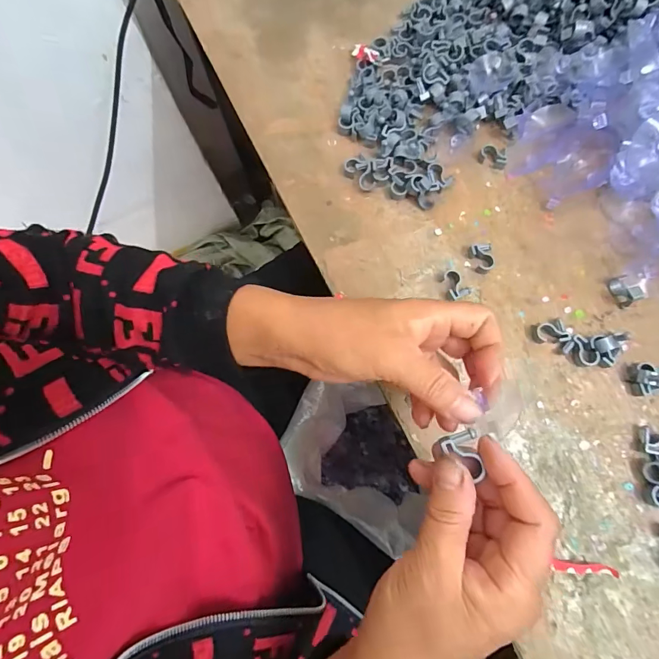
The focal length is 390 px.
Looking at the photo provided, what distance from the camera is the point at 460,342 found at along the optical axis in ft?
0.819

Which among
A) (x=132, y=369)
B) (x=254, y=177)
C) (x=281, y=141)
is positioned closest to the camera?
(x=132, y=369)

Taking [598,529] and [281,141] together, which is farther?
[281,141]

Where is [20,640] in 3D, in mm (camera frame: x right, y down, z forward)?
(-131, 132, 166)

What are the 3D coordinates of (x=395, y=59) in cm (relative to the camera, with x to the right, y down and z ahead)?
(6.5, -26.6, 38.7)

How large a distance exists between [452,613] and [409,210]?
292mm

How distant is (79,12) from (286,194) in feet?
1.360

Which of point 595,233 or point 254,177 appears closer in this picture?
point 595,233

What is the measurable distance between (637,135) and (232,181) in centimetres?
95.7

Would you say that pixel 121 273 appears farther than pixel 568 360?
No

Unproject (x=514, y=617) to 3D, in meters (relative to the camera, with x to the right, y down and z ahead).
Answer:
(0.081, 0.127, 0.173)

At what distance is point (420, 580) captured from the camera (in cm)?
18.5

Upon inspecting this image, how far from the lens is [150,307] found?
26.0 cm

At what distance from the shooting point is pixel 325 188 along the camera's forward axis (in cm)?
35.8

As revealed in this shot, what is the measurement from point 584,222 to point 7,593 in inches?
17.42

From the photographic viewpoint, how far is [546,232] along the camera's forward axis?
34.2 cm

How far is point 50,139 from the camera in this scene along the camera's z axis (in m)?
0.617

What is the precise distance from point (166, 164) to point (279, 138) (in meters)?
0.489

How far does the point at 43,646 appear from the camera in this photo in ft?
0.559

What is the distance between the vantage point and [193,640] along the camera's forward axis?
0.233 meters

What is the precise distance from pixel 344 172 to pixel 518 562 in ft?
1.036

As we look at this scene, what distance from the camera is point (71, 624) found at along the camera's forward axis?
0.183 m

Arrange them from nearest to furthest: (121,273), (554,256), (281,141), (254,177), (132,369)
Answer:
1. (121,273)
2. (132,369)
3. (554,256)
4. (281,141)
5. (254,177)
